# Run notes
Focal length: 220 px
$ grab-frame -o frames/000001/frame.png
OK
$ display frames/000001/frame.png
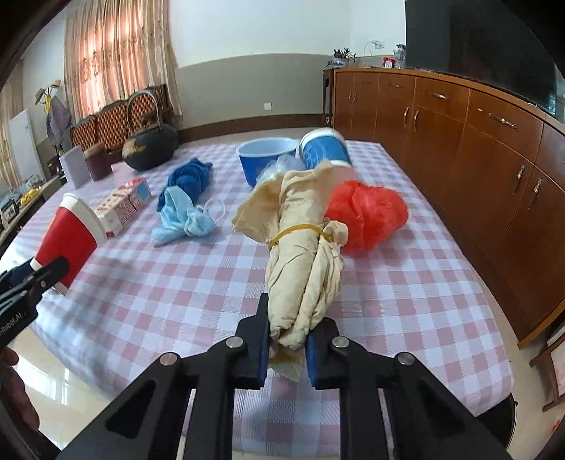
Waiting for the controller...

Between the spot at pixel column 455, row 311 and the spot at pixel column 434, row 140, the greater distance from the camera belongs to the spot at pixel column 434, row 140.
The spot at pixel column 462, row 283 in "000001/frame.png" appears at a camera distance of 5.8 in.
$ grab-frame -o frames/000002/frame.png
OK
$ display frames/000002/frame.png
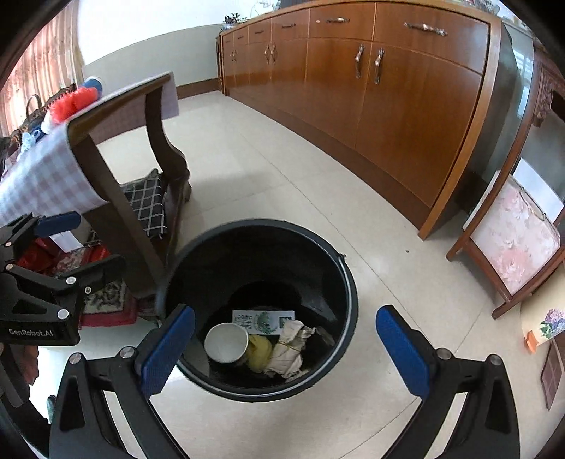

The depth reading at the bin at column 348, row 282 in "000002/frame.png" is 9.7 in.
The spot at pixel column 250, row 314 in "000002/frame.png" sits 16.8 in from the camera.
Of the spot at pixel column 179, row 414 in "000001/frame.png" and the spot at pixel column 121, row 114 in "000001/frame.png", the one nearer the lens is the spot at pixel column 179, row 414 in "000001/frame.png".
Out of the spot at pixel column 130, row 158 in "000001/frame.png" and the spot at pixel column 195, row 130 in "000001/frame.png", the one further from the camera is the spot at pixel column 195, row 130 in "000001/frame.png".
